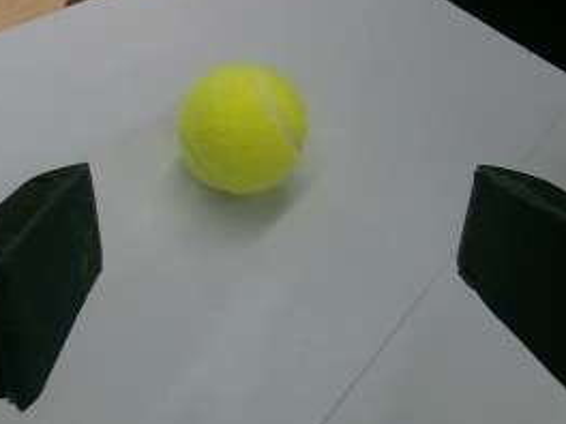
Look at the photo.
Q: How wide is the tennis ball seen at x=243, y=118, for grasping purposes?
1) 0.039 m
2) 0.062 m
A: 2
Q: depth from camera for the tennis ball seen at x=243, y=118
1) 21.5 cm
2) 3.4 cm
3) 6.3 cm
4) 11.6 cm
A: 1
